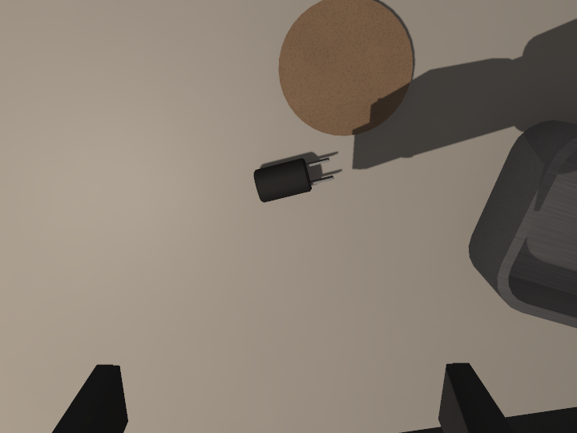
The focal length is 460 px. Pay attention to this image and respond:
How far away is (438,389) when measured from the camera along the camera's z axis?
378mm

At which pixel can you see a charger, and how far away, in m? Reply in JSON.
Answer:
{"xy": [286, 180], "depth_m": 0.305}

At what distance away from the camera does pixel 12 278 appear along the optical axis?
0.35 metres

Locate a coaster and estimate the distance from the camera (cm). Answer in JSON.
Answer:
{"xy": [345, 66], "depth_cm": 29.7}

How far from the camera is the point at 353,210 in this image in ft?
1.09

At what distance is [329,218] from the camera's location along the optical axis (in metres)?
0.33

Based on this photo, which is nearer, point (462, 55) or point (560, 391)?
point (462, 55)

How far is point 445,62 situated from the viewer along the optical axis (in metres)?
0.30

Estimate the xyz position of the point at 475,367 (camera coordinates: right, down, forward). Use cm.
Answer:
(15.1, 12.2, 37.1)

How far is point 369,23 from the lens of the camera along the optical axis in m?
0.29

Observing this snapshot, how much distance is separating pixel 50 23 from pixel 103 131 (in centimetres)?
7.3

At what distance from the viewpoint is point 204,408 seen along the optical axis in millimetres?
388

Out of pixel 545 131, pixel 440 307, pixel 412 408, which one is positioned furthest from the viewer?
pixel 412 408

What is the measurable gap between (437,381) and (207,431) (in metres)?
0.20

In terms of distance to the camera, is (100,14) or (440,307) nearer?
(100,14)

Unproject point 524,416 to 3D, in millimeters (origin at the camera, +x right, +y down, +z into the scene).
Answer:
(761, 645, 1484)

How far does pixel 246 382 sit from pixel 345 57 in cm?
26.3

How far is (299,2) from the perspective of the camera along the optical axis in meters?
0.29

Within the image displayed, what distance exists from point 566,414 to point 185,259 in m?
1.61
